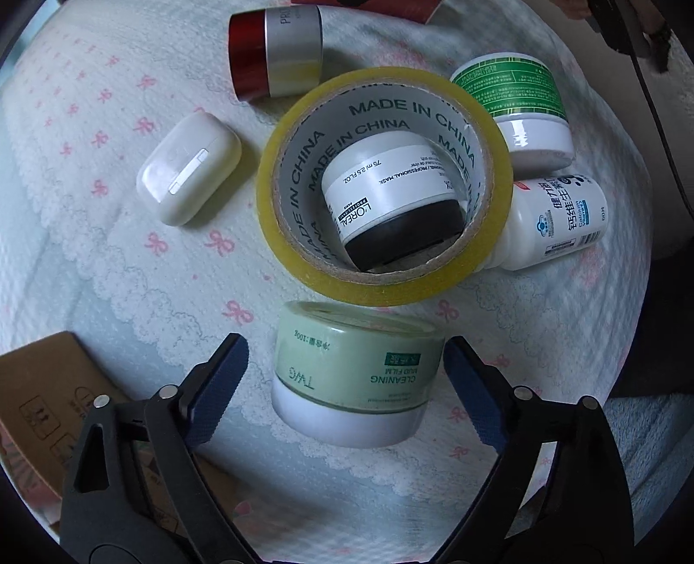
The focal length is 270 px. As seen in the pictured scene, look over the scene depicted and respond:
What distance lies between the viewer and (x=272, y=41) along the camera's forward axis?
3.15 inches

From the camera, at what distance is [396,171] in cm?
9.4

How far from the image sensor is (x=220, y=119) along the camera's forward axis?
0.392 ft

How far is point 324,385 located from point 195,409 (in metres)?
0.042

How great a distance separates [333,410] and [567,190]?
0.157 m

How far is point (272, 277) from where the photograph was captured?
0.132 meters

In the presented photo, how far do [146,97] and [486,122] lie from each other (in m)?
0.187

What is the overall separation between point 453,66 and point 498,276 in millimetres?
147

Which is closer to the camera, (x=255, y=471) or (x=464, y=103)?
(x=464, y=103)

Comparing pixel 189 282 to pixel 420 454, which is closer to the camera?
pixel 189 282

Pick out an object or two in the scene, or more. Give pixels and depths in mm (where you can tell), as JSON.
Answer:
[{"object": "white bottle", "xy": [555, 221], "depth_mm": 105}, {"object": "pale green jar", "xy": [356, 375], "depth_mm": 77}, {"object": "yellow tape roll", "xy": [304, 243], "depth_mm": 95}, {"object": "green-labelled jar", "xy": [516, 102], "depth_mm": 89}, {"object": "white case", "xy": [189, 167], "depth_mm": 104}, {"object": "cardboard box", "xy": [48, 391]}]

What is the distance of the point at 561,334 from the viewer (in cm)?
15.4

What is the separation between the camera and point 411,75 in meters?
0.084

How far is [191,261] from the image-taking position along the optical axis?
0.407 feet

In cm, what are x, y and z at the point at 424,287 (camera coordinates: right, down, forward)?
(2.5, 0.7, 8.3)

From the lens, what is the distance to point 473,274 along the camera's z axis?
145 mm

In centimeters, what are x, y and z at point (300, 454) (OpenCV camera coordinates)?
(-2.9, 12.0, 13.8)
